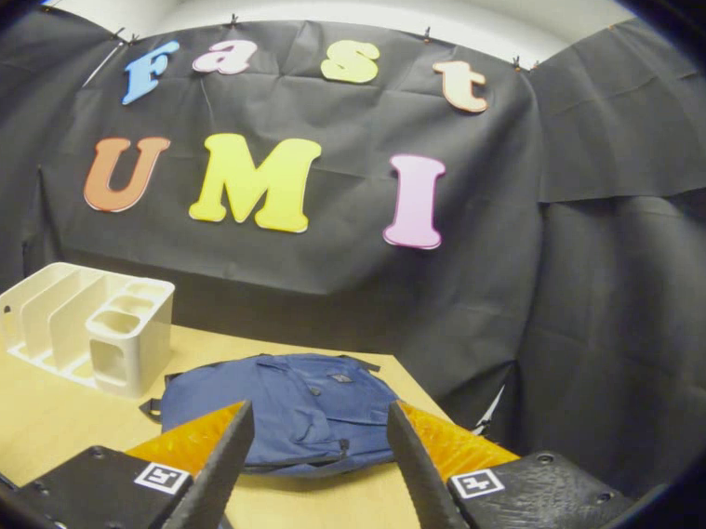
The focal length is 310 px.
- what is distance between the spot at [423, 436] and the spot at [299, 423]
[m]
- 0.251 m.
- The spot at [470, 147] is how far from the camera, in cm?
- 77.2 cm.
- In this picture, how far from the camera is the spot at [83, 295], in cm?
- 37.7 cm.
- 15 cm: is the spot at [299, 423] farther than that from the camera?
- Yes.
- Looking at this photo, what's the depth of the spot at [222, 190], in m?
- 0.764 m.
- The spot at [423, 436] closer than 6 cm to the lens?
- No.
